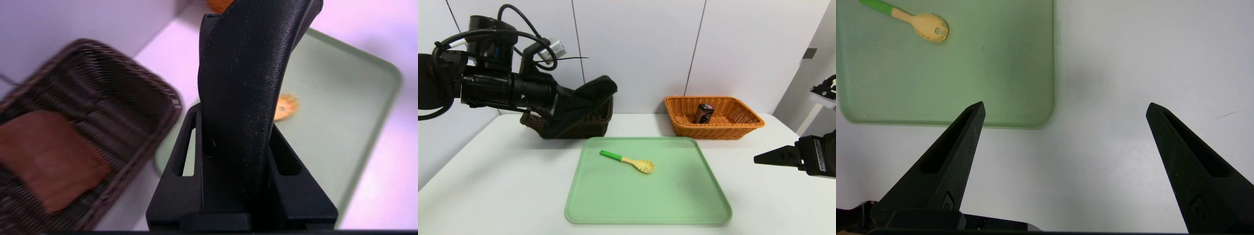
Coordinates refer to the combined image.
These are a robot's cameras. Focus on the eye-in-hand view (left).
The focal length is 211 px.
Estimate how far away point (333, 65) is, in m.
0.387
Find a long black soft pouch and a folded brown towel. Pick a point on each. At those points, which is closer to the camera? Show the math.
Long black soft pouch: pixel (244, 81), depth ≈ 8.0 cm
Folded brown towel: pixel (52, 156), depth ≈ 25.3 cm
Comparison: 8.0 < 25.3
Closer: long black soft pouch
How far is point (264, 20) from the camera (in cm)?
7.5
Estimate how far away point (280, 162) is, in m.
0.089
